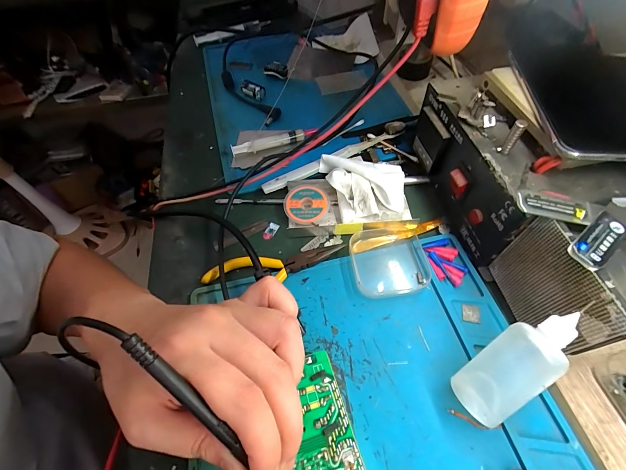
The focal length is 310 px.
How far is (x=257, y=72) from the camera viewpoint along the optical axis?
1.585 feet

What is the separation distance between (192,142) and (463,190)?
0.322 metres

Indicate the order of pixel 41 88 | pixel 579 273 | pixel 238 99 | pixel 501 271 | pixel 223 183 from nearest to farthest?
pixel 579 273 < pixel 501 271 < pixel 223 183 < pixel 238 99 < pixel 41 88

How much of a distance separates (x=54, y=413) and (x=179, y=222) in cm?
20.7

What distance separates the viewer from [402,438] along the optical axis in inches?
8.09

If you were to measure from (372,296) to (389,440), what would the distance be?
103 mm

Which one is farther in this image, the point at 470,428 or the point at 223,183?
the point at 223,183

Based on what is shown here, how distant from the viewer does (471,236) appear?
268 mm

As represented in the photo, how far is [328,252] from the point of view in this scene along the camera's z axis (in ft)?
0.922

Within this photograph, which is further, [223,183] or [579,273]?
[223,183]

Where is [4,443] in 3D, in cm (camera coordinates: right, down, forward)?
(-21.3, 14.4, 21.2)

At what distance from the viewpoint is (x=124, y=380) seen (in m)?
0.161

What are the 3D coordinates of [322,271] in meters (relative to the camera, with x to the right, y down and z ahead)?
(0.009, 0.033, 0.279)

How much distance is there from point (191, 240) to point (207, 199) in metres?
0.049

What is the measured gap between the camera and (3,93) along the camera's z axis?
0.839m

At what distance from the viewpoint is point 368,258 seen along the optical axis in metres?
0.285

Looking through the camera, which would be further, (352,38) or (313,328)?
(352,38)

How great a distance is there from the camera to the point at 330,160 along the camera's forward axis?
330mm

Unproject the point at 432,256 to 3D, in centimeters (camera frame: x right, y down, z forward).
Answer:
(10.8, 1.9, 27.8)

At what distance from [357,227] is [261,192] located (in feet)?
0.372

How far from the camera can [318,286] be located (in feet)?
0.887

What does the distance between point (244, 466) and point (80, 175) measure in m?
1.460

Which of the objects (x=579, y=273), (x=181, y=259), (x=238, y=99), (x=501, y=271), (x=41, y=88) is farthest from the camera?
(x=41, y=88)
